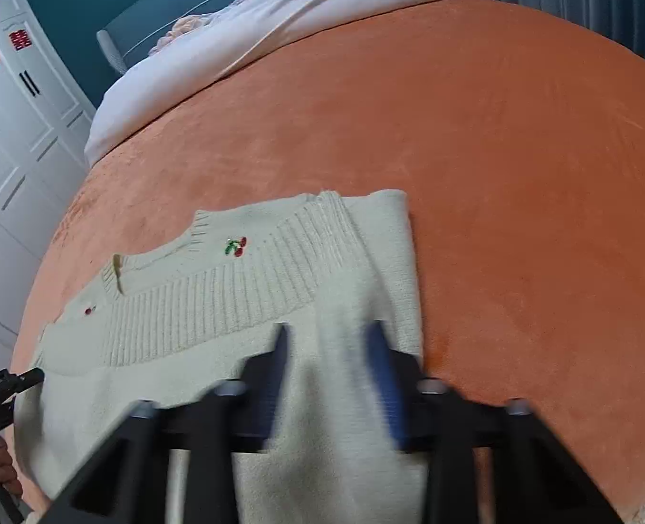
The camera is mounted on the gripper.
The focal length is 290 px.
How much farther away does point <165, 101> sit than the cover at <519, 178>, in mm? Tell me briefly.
By about 550 millimeters.

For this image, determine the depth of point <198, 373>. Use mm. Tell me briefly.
Around 176 millimeters.

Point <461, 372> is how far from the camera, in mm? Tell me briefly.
About 135 millimeters.

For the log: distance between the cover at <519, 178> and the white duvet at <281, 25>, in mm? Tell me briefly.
It comes to 865 millimeters.

